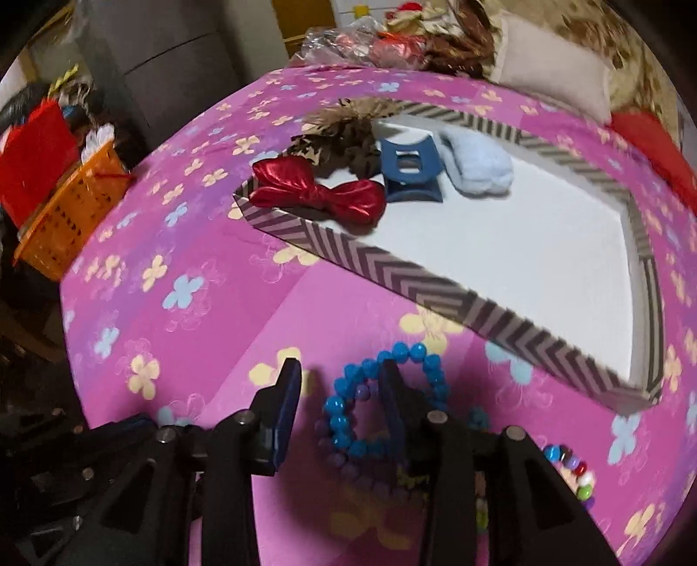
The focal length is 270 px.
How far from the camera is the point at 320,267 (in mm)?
182

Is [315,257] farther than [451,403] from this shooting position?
Yes

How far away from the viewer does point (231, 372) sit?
154mm

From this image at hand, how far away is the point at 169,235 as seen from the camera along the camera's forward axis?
24.8cm

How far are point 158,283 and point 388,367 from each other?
0.720 ft

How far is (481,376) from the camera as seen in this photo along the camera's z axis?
124 mm

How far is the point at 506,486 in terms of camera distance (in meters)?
0.048

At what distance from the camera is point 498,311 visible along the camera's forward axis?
10.5cm

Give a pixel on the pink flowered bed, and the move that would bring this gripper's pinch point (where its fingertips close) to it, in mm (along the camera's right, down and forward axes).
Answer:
[183,330], offset (-116, -12, 48)

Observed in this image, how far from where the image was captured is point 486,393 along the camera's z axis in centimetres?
11.9

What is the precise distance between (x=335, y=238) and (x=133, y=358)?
0.630ft

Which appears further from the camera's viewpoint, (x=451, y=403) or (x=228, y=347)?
(x=228, y=347)

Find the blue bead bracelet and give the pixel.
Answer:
(384,401)

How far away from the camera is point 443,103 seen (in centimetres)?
31.8

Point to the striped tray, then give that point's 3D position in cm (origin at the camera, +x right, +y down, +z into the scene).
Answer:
[418, 287], at (4.3, -0.6, 13.6)

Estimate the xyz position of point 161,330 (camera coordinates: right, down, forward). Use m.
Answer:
(-0.142, 0.026, 0.182)

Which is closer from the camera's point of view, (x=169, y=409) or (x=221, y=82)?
(x=169, y=409)

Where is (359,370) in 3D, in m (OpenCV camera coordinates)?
(0.012, 0.038, 0.135)

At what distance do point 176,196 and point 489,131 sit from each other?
0.393m

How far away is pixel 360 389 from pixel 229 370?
0.271 ft
